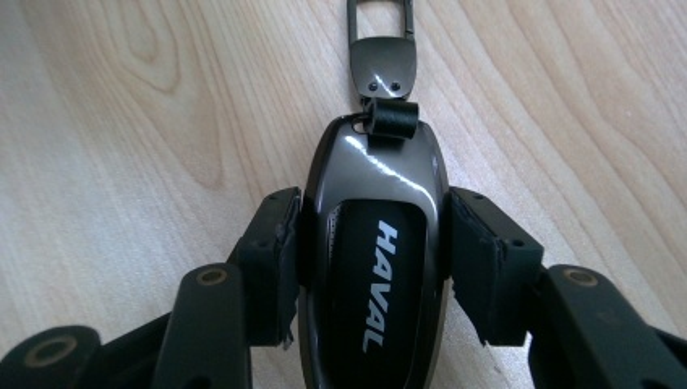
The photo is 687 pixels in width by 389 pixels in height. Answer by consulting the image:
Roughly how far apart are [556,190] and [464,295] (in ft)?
0.182

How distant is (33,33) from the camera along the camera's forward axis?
12.2 cm

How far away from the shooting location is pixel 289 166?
0.115 metres

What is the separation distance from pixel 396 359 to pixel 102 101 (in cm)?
12.4

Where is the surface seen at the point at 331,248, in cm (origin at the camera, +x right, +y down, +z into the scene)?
(-0.3, 1.3, 8.4)

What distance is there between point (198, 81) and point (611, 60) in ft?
0.449

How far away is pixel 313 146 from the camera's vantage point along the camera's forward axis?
4.54 inches

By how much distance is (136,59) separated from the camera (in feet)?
0.394

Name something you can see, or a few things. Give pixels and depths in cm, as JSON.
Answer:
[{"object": "car key fob", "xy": [373, 268], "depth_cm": 8.3}]

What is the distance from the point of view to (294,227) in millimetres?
82

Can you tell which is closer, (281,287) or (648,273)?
(281,287)

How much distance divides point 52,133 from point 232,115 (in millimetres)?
62

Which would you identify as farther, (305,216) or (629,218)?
(629,218)

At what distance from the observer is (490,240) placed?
0.228 feet

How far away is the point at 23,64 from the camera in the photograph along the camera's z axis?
0.122 m

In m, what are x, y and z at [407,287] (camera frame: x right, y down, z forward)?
(0.015, 0.022, 0.083)

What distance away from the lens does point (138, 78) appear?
0.392 feet
